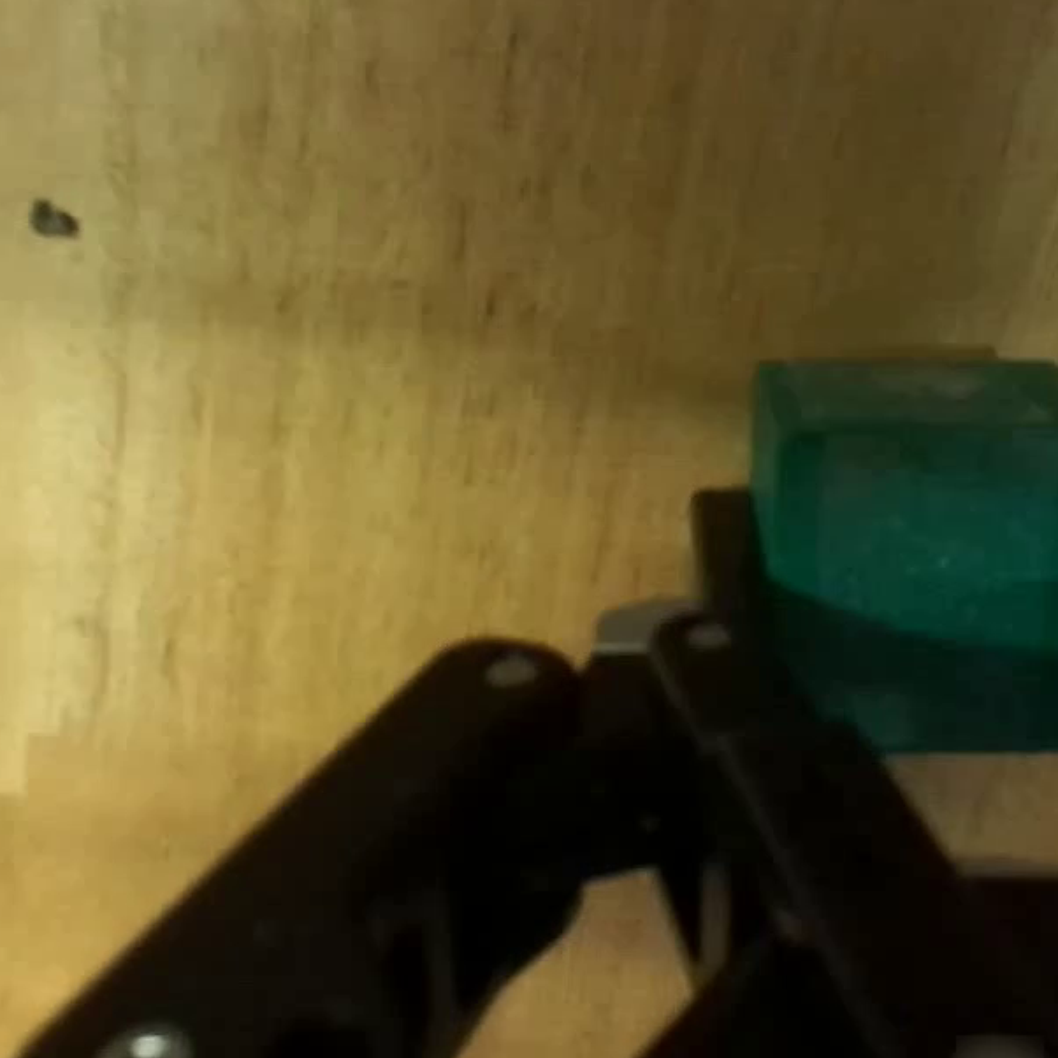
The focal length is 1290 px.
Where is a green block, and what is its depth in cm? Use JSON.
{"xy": [937, 554], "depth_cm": 14.0}
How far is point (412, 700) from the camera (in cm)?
11.3
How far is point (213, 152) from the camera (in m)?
0.165
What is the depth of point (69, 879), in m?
0.195
